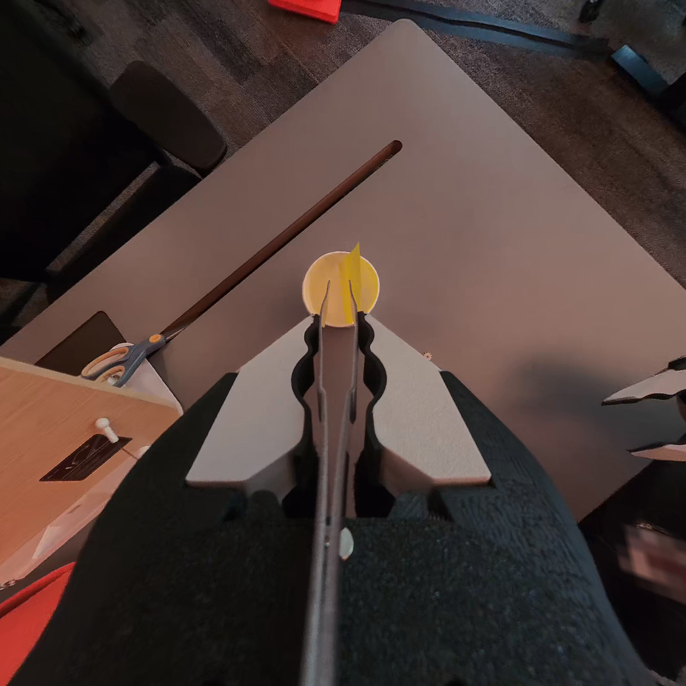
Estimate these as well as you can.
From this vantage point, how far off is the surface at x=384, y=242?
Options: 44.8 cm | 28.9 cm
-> 44.8 cm
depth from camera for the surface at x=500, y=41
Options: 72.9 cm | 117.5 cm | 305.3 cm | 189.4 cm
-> 117.5 cm
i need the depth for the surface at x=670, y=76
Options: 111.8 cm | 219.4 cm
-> 111.8 cm
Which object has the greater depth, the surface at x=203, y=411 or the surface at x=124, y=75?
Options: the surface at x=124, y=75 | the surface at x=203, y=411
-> the surface at x=124, y=75
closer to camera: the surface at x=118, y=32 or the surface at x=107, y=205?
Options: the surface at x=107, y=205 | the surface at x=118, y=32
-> the surface at x=107, y=205
